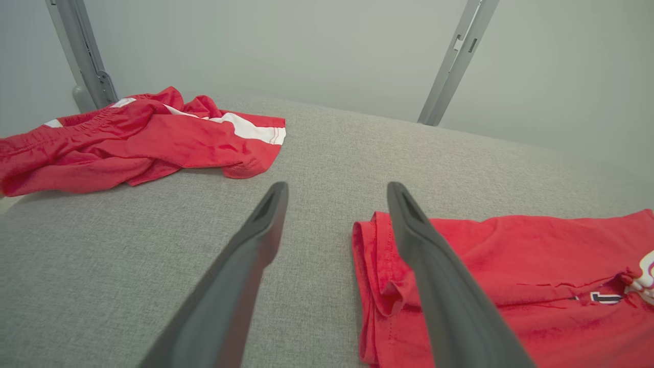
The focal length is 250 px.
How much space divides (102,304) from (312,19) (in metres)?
0.675

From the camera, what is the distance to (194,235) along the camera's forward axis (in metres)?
0.217

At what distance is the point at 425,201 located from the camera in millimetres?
293

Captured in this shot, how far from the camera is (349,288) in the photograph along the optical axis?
0.206 meters

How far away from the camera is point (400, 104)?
2.487 feet

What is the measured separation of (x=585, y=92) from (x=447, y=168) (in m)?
0.730

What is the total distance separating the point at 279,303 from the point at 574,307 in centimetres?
25.5

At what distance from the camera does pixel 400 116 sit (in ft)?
2.561

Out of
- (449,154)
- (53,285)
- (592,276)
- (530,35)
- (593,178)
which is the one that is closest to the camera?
(53,285)

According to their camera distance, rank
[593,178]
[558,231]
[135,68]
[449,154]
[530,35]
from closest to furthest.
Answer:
[558,231]
[449,154]
[593,178]
[530,35]
[135,68]

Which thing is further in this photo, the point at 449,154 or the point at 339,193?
the point at 449,154

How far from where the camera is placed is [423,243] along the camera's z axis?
74 millimetres

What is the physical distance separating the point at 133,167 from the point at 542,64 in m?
0.944

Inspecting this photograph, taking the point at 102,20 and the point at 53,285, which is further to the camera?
the point at 102,20

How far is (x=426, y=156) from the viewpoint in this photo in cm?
37.1

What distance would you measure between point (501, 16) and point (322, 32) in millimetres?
454

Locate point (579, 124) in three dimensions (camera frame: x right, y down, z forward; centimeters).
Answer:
(81.2, -16.3, 77.0)

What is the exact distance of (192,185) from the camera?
0.258 meters

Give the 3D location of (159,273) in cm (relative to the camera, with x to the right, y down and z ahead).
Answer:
(-13.1, 7.7, 19.0)

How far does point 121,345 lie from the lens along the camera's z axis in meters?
0.156

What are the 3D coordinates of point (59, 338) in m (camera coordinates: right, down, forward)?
(-0.178, 0.109, 0.151)

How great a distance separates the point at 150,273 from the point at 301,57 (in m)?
0.637

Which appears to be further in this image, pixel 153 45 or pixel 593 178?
pixel 153 45
